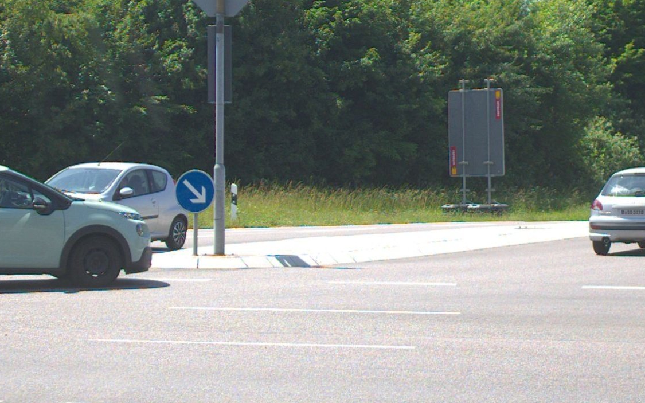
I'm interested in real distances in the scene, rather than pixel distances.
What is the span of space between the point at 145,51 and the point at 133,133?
2.50 m

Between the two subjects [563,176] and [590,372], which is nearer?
[590,372]

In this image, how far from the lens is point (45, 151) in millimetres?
59083

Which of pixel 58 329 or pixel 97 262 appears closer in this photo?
pixel 58 329

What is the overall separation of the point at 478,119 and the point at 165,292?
40.8 m

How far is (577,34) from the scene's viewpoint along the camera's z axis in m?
72.3

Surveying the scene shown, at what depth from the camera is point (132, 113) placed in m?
59.6

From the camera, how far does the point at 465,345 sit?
675 inches

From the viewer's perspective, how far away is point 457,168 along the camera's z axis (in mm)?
68093

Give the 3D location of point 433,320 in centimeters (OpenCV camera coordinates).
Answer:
(108, 116, 1922)

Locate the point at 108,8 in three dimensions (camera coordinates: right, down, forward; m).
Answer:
(-6.55, -5.86, 60.03)

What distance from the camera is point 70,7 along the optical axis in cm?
5949

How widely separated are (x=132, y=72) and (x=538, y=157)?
20.2 metres

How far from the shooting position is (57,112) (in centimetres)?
5805

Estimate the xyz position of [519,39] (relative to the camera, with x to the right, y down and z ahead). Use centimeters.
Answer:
(715, -584, 7125)

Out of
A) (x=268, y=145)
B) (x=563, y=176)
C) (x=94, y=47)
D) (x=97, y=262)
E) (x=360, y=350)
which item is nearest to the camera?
(x=360, y=350)

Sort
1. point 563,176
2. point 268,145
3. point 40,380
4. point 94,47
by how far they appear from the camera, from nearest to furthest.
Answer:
point 40,380 → point 94,47 → point 268,145 → point 563,176

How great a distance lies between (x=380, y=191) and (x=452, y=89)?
1060 cm

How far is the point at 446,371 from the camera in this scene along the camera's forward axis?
49.3 feet

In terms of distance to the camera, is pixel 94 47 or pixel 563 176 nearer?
pixel 94 47

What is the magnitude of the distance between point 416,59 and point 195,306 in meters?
45.8

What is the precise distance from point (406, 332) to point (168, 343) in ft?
7.73

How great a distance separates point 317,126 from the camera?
6402cm
